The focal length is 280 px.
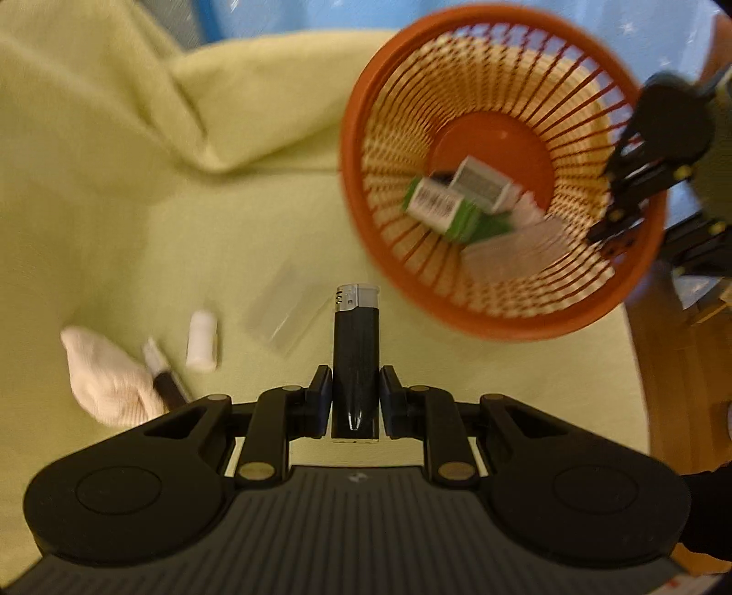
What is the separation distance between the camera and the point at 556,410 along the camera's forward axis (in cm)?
26.0

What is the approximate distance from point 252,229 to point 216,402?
25.5 cm

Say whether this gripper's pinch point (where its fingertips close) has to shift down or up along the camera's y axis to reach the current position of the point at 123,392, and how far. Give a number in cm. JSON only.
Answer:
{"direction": "down", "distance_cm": 4.2}

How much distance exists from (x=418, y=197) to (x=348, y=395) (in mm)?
169

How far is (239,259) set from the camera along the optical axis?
0.956ft

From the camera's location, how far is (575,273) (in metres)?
0.20

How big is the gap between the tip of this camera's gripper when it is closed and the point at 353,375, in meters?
0.003

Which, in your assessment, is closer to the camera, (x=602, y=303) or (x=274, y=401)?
(x=274, y=401)

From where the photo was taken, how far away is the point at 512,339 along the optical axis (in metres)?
0.20

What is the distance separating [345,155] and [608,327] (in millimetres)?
397

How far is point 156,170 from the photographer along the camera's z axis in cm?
23.7

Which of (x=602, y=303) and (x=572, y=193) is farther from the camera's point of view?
(x=572, y=193)

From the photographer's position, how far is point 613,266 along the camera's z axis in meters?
0.17

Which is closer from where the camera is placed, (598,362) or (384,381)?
(384,381)

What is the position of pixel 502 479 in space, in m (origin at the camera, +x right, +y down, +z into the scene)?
(0.032, 0.040, 0.052)

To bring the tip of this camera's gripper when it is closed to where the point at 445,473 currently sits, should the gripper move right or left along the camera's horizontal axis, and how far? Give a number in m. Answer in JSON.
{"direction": "right", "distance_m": 0.020}

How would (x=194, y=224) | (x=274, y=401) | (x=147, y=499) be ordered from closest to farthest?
(x=147, y=499), (x=274, y=401), (x=194, y=224)

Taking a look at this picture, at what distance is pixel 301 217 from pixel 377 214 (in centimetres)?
13.2

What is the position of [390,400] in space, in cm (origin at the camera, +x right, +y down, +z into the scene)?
(1.1, 3.7, 10.5)

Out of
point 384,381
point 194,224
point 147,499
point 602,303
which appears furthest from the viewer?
point 194,224

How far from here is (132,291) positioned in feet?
0.79

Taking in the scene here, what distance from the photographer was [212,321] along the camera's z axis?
249mm

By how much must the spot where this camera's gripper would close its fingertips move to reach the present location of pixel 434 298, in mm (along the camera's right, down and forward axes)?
(55, -35, 86)

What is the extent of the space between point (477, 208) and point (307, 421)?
0.21 meters

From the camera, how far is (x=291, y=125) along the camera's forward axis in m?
0.25

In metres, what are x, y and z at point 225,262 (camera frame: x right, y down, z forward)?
(-0.142, -0.038, 0.288)

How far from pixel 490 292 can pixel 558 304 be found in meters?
0.06
